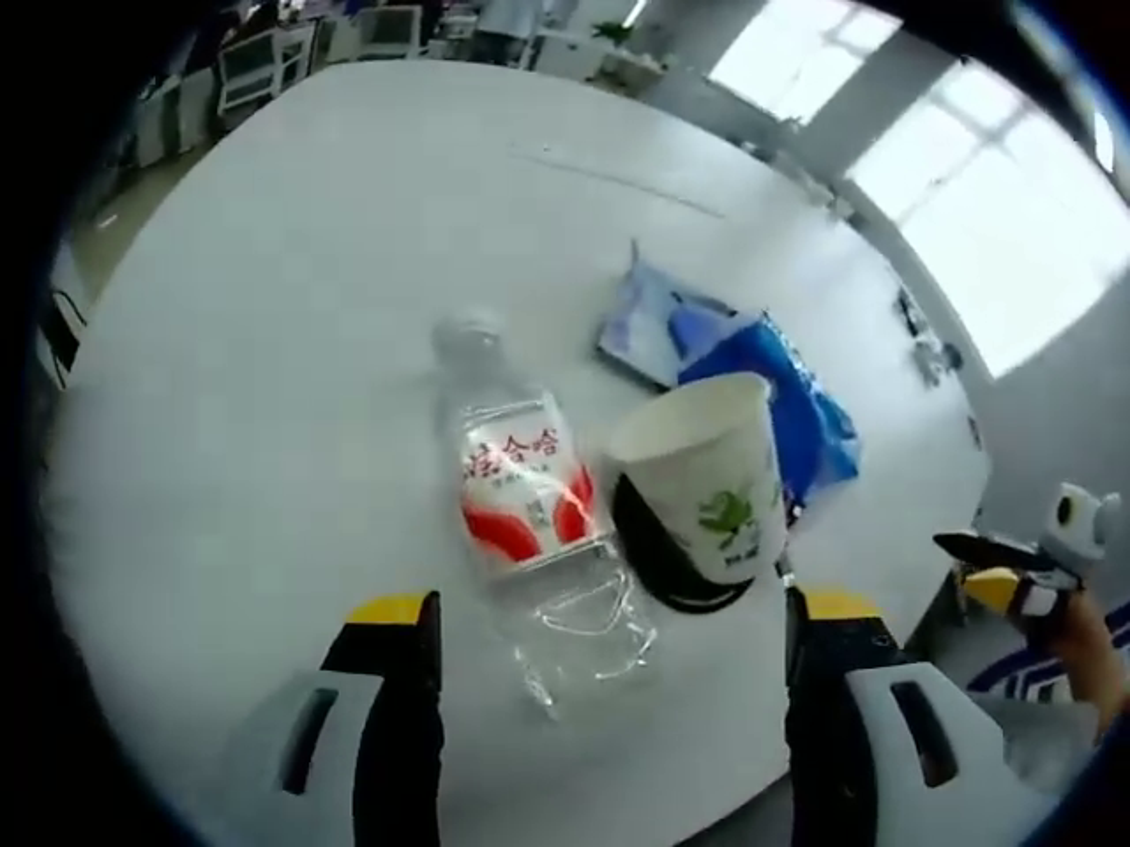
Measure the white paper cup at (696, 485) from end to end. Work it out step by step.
True size ≈ 9.2 cm
Endpoints: (684, 387), (708, 580)
Size in pixels = √((708 - 684)² + (580 - 387)²) = 194 px
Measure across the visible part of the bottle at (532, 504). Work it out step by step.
True size ≈ 4.6 cm
Endpoints: (466, 532), (592, 481)
Size in pixels = √((592 - 466)² + (532 - 481)²) = 136 px
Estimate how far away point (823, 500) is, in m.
0.266
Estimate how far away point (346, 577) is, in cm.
12.4
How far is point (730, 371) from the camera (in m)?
0.225
